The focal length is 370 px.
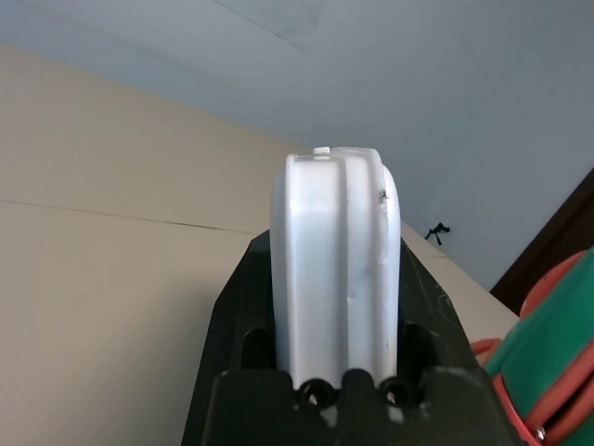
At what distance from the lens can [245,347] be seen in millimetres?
71

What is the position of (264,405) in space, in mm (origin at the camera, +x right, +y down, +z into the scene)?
(-5, 29, 58)

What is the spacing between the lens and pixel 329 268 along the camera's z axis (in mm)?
73

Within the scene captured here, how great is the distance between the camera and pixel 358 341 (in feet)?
0.239

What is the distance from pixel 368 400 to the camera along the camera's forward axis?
5.8 centimetres

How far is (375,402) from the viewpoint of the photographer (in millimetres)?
57

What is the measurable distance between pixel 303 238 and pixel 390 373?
0.031 m

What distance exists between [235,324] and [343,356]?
0.075ft

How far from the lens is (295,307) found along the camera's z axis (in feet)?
0.242

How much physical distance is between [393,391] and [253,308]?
3.3 cm

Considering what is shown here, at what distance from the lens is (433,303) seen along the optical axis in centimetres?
8.0

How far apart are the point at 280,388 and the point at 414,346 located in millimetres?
30

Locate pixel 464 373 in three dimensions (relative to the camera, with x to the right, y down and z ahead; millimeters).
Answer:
(29, 26, 63)

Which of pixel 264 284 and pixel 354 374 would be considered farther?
pixel 264 284

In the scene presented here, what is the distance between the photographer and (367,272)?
0.072 metres

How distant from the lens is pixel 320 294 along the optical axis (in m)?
0.073

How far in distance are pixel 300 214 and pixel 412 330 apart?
0.033 m

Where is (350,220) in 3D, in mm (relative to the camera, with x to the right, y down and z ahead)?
(10, -1, 72)
